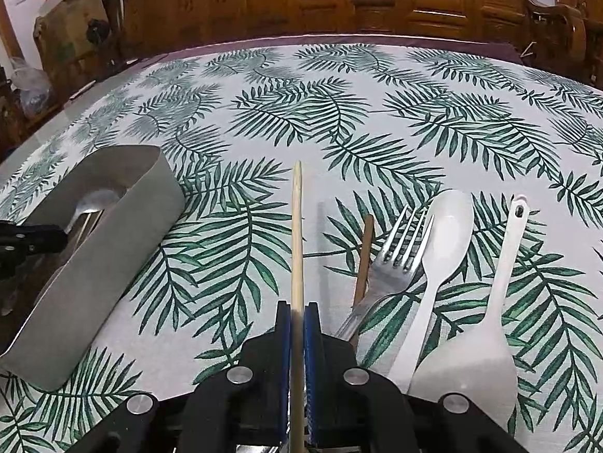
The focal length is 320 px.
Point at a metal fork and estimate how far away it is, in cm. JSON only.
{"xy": [395, 258], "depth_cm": 19.1}
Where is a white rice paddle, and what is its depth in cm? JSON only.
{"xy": [481, 346], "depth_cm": 12.6}
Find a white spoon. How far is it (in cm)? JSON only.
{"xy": [439, 253], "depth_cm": 18.1}
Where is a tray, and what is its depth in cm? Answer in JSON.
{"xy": [112, 247], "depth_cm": 19.4}
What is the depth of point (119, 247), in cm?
20.0
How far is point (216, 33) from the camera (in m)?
1.30
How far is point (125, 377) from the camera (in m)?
0.16
